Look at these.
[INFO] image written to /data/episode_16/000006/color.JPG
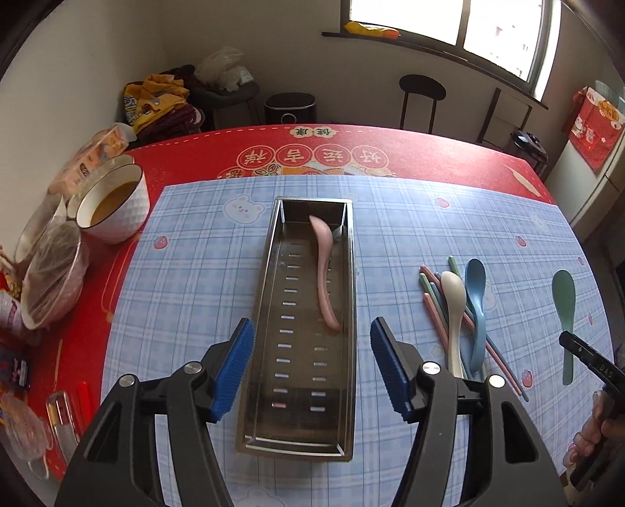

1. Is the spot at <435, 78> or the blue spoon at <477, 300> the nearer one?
The blue spoon at <477, 300>.
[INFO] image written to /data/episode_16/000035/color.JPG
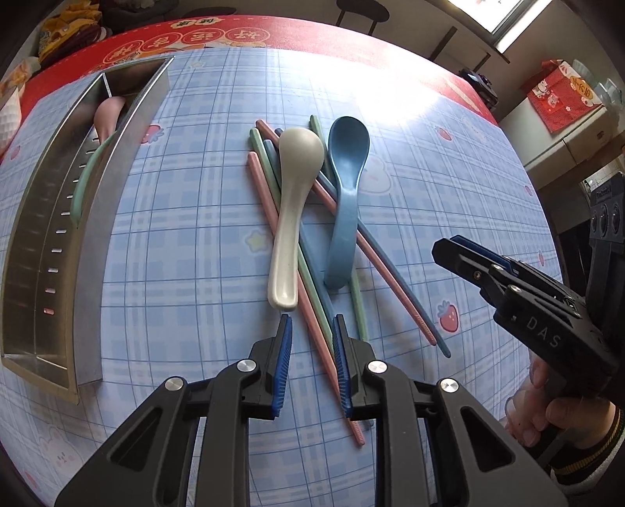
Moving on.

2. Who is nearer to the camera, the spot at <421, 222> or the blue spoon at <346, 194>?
The blue spoon at <346, 194>.
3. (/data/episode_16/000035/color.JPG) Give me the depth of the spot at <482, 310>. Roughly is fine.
189 millimeters.
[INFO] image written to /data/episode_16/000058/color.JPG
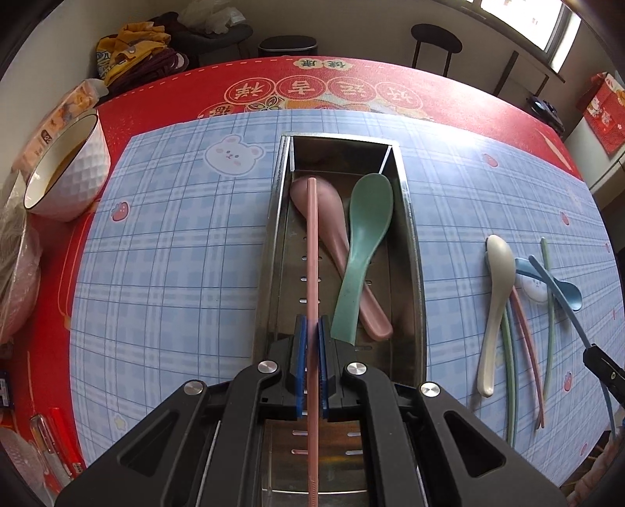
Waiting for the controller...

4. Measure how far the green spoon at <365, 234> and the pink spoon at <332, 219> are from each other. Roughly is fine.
27 millimeters.
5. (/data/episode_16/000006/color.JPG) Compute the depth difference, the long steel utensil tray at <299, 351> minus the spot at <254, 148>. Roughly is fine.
-205 millimeters.
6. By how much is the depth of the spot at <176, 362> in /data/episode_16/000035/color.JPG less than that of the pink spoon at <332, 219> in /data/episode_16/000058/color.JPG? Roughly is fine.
56 millimeters.
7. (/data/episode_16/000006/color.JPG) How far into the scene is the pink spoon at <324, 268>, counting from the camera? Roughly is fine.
277 millimeters.
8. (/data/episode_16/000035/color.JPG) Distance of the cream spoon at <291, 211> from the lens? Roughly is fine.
150 millimeters.
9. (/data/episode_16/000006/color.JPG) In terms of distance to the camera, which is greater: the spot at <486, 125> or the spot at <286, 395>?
The spot at <486, 125>.
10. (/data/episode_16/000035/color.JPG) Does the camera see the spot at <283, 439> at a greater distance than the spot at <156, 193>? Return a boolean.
False
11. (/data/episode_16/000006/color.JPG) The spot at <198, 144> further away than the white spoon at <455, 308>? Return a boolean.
True
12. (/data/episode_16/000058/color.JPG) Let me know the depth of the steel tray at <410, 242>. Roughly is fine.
141 millimeters.
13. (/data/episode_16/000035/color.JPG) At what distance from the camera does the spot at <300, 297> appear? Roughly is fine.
145 millimeters.
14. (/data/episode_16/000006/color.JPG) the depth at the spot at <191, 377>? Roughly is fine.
66 millimeters.
